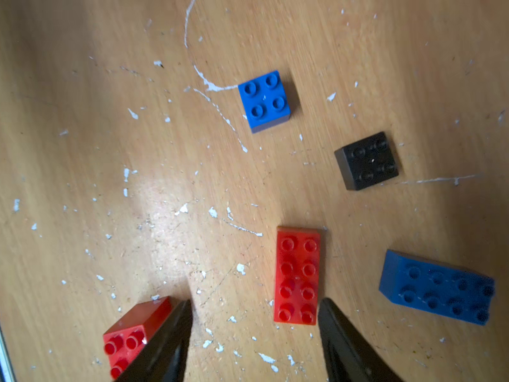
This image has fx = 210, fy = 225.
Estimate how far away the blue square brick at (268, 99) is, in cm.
15.1
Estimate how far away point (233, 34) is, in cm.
17.6
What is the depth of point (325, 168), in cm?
17.2
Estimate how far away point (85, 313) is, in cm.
19.1
